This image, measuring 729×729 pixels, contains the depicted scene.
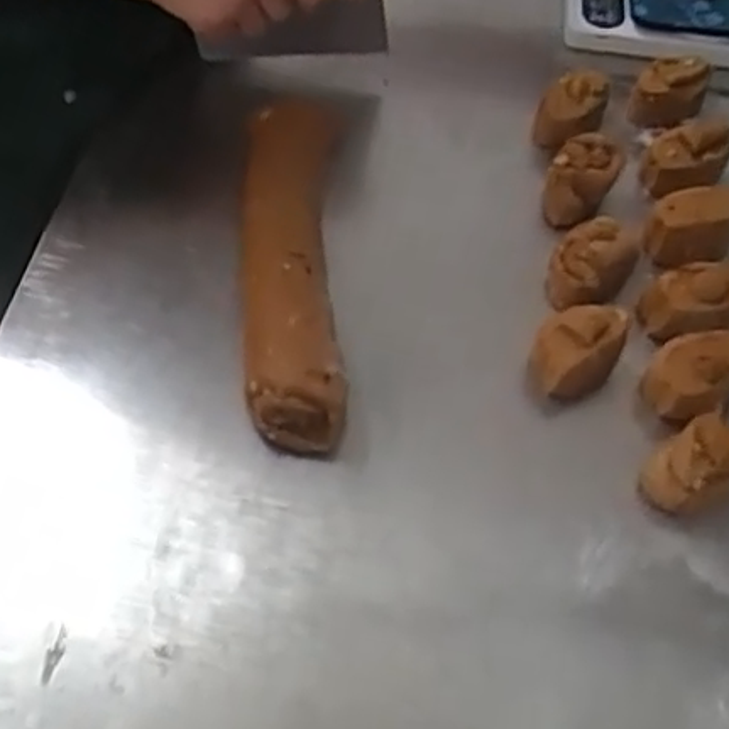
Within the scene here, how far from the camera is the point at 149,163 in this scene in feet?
2.24

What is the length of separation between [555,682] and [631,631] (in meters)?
0.05

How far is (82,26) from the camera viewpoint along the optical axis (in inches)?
24.15

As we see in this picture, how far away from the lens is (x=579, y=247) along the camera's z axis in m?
0.63

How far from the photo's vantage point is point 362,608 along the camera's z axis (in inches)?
21.21

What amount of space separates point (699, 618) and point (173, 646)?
0.946 ft

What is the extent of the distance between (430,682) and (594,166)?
36.5 centimetres

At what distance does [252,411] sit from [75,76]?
272mm

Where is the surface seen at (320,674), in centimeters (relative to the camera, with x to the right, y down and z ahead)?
(-2.4, 16.1, 51.9)

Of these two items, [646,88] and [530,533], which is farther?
[646,88]

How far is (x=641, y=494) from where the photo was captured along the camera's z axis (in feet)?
1.94

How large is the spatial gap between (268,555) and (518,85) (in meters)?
0.63

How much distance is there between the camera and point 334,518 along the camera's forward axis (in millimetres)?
561

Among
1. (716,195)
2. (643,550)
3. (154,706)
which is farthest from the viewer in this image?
(716,195)

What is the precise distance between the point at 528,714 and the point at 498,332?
39.5 centimetres

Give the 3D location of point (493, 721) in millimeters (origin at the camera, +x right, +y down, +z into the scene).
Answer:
(65, 183, 521)

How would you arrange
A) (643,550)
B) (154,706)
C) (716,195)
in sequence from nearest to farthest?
(154,706)
(643,550)
(716,195)

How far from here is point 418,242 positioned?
0.82 metres

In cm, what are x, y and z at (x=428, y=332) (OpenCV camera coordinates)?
(5.7, -3.0, 87.3)

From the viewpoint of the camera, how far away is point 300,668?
0.52 m

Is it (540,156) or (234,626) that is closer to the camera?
(234,626)

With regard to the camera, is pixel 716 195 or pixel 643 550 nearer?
pixel 643 550

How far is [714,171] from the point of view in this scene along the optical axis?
690 millimetres
